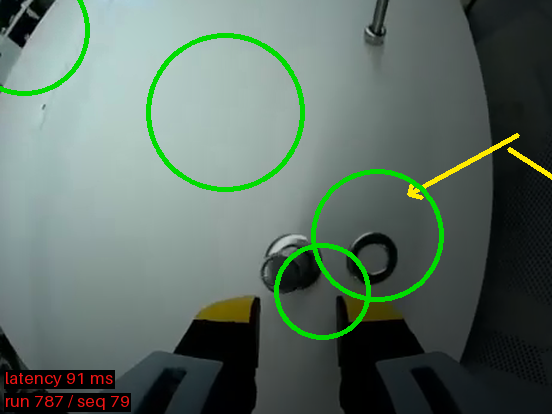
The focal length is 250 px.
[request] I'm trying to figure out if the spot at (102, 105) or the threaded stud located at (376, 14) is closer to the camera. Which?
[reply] threaded stud located at (376, 14)
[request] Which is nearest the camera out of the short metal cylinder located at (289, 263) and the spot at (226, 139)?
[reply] short metal cylinder located at (289, 263)
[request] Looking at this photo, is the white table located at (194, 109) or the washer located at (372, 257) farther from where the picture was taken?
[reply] white table
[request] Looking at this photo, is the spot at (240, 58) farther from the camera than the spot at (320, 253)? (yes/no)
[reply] Yes
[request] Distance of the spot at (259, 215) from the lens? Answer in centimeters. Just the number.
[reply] 18.5
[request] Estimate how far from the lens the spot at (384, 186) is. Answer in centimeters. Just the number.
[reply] 17.3
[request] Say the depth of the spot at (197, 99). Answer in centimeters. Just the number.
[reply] 20.6
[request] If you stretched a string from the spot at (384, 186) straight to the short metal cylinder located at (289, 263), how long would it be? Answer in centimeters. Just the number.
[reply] 10.5
